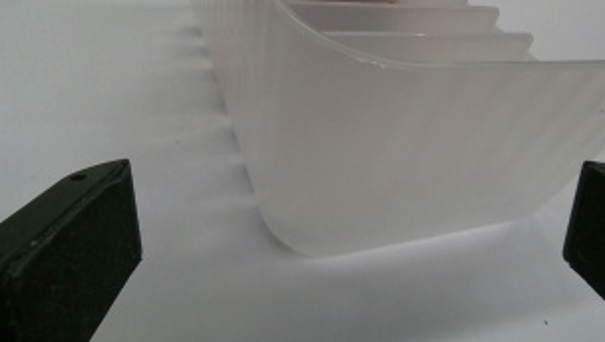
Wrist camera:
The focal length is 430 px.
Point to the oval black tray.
This photo doesn't show any oval black tray.
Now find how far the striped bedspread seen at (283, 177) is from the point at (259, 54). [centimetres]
This image doesn't seem to have a striped bedspread in it.
